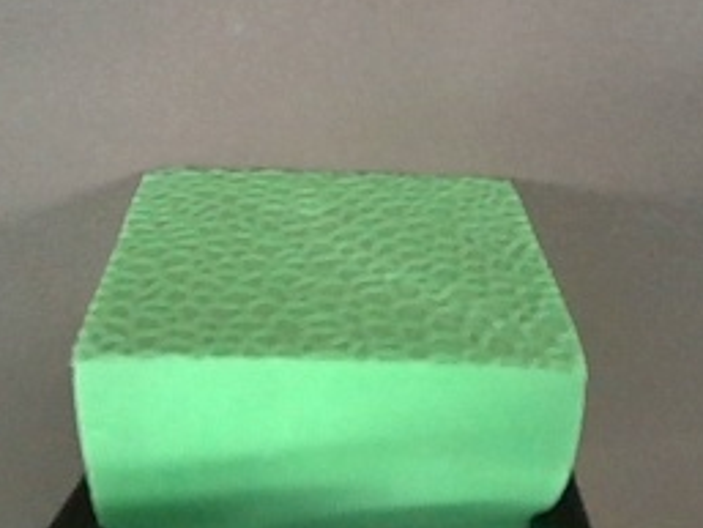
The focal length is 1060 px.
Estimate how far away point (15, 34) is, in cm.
16.7
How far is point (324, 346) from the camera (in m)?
0.127
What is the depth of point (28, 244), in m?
0.179
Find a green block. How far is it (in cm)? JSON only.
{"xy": [332, 370], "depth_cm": 12.5}
